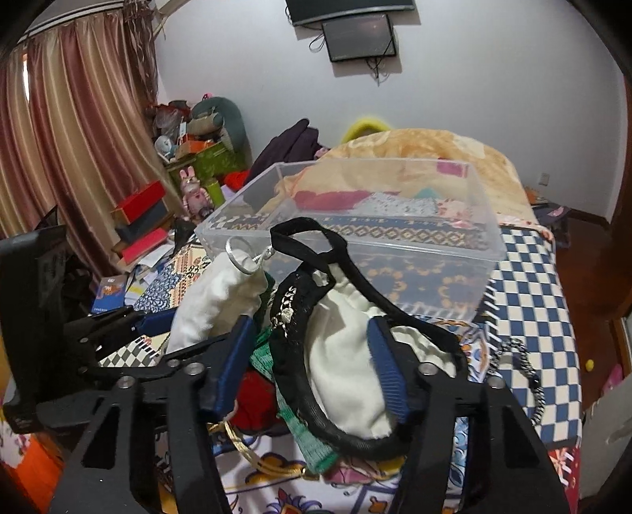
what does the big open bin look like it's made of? clear plastic
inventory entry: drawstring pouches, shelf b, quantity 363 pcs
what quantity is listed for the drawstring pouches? 363 pcs
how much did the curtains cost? i can't tell the price of the curtains from a photo.
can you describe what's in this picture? a robot's black and blue gripper fingers are around some cloth bags in front of a clear bin on patterned fabric, with striped curtains and a cluttered pile of stuff in the background.
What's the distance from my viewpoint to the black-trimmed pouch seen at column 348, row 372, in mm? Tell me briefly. Close to 107 mm.
